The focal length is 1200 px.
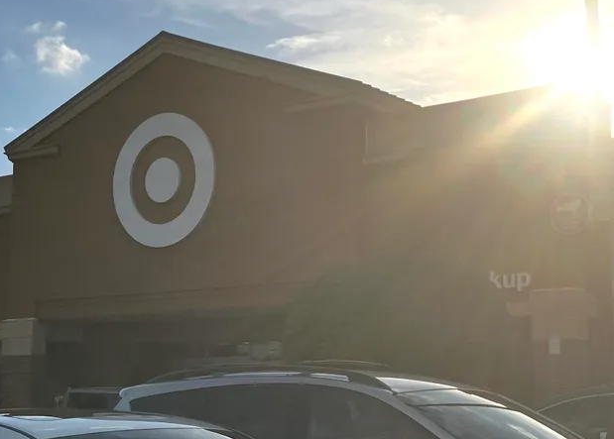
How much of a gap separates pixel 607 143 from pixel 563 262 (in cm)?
594

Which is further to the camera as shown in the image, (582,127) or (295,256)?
(295,256)

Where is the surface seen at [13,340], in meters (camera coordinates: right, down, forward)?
(-9.71, 4.00, 39.59)

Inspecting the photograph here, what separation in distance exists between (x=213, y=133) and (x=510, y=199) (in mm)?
10391

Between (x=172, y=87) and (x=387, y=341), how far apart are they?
1714cm

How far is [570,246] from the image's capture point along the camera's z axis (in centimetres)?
2764

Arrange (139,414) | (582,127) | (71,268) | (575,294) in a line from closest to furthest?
(139,414) < (582,127) < (575,294) < (71,268)

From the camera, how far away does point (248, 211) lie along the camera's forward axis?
33966 millimetres

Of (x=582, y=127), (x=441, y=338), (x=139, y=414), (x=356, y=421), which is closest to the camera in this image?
(x=139, y=414)

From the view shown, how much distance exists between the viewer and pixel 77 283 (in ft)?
126

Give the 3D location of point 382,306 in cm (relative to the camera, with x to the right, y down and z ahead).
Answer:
(137, 159, 2199)

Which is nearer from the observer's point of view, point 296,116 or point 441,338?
point 441,338

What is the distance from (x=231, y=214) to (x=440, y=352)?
1324 centimetres

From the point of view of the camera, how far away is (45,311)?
39272 millimetres

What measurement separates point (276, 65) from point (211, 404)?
86.2 ft

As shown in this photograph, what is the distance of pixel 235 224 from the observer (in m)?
34.2

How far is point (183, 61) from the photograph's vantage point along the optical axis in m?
36.5

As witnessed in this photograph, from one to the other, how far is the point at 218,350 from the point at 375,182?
9.40 meters

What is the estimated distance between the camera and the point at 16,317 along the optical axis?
39868mm

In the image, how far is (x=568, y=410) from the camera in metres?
10.2

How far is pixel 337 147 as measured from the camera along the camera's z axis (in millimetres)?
32079

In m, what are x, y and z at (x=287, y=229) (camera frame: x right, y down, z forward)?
(-0.55, 0.27, 32.94)

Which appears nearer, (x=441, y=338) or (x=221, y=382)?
(x=221, y=382)
